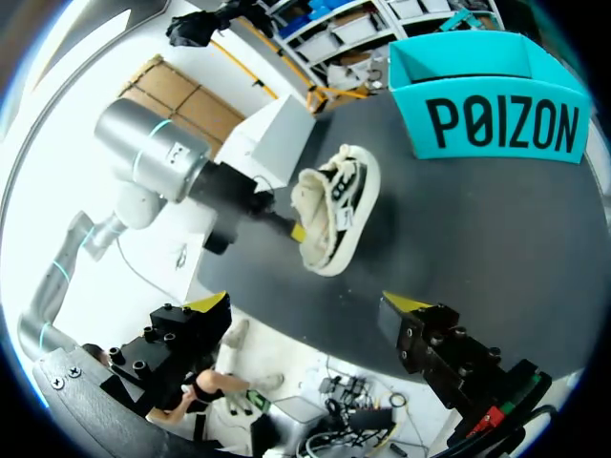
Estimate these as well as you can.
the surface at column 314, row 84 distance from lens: 208cm
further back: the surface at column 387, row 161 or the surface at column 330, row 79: the surface at column 330, row 79
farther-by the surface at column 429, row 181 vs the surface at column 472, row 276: 10cm
